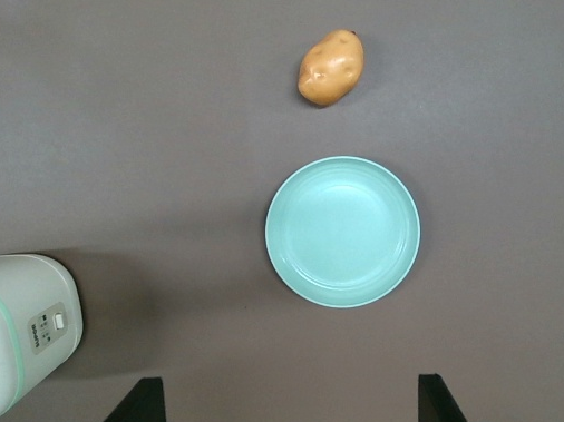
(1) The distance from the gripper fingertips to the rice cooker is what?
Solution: Roughly 43.8 centimetres
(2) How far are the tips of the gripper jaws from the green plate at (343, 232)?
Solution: Roughly 41.8 centimetres
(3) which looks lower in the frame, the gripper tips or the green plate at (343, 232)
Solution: The gripper tips
